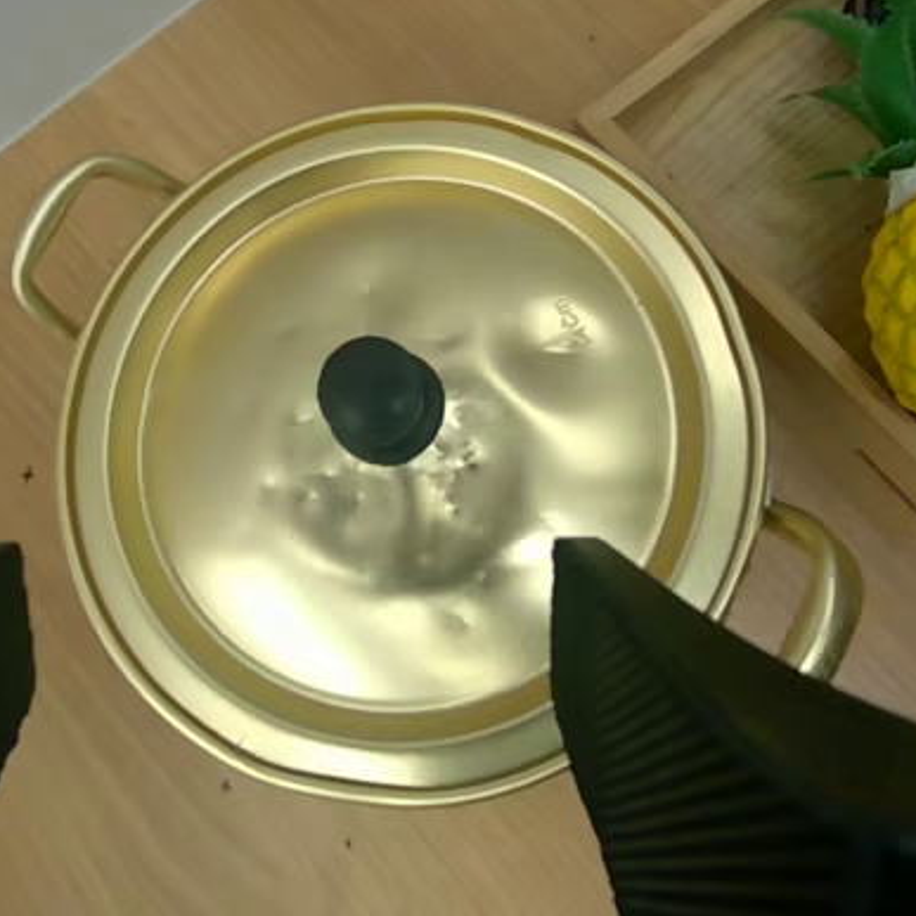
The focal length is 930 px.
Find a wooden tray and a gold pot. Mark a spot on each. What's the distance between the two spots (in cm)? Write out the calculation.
Wooden tray: pixel (725, 138), depth ≈ 29.7 cm
Gold pot: pixel (79, 469), depth ≈ 23.3 cm
Offset across the image ≈ 21.2 cm
Depth offset = 29.7 - 23.3 = 6.4 cm
Straight-line distance = √(offset across the image² + depth offset²) = √(21.2² + 6.4²) = 22.1 cm
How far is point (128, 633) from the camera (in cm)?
21.9
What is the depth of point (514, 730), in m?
0.197
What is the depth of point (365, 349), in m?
0.199
